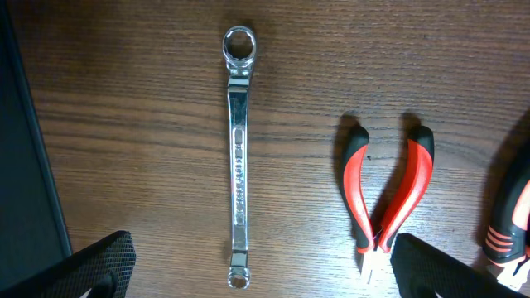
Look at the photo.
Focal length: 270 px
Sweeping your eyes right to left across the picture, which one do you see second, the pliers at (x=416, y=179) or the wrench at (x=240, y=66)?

the wrench

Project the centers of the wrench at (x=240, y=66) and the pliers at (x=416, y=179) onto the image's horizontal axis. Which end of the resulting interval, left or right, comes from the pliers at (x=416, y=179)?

right

